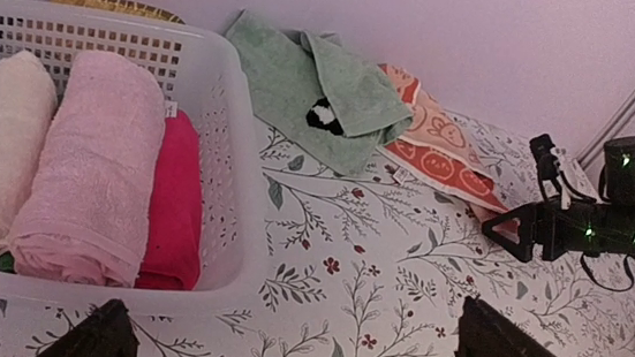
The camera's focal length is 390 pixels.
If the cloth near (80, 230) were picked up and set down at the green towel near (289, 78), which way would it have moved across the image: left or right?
right

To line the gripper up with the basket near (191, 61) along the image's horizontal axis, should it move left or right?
left

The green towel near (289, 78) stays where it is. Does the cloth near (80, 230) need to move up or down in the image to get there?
up

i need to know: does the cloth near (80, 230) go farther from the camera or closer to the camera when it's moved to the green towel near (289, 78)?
farther

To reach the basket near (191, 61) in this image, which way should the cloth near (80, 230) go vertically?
up

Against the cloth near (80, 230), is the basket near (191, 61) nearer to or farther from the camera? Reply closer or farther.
farther

